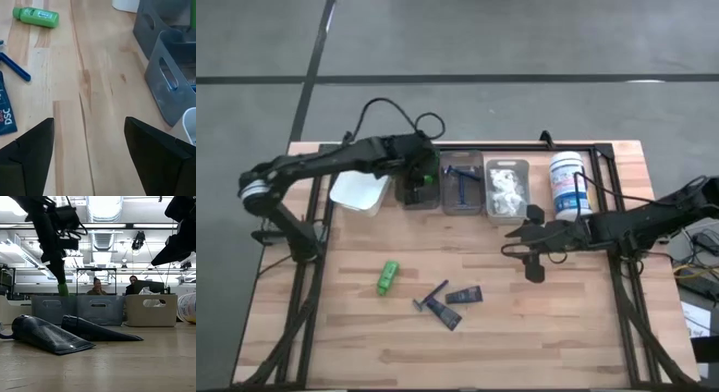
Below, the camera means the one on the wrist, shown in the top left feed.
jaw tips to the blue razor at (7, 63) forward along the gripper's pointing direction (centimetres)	21.8
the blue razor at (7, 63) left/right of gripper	left
